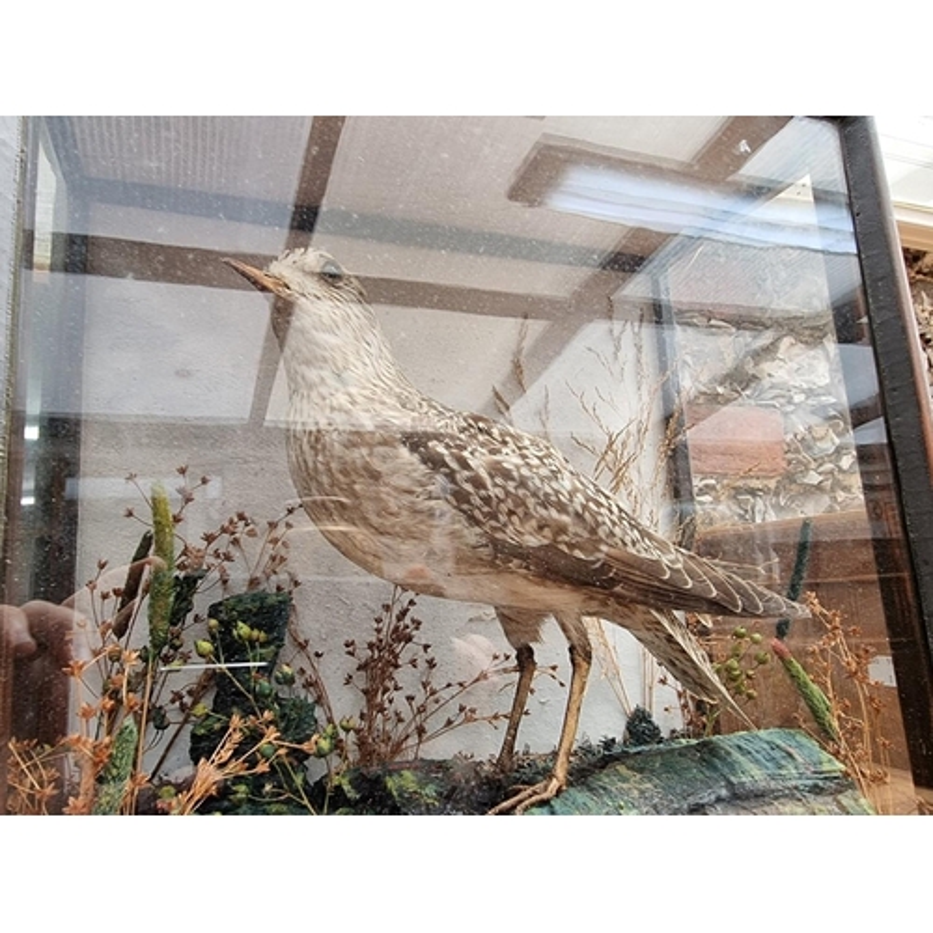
point-to-point distance the taxidermy bird at [478, 508]–the spot at pixel [168, 351] (cm): 19.2
direct distance the spot at pixel [278, 206]–the spot at pixel [743, 144] (cm): 28.8
the taxidermy bird at [478, 508] depth (from camera) (cm): 60.0
the spot at pixel [349, 153] distance from lens (cm): 63.6
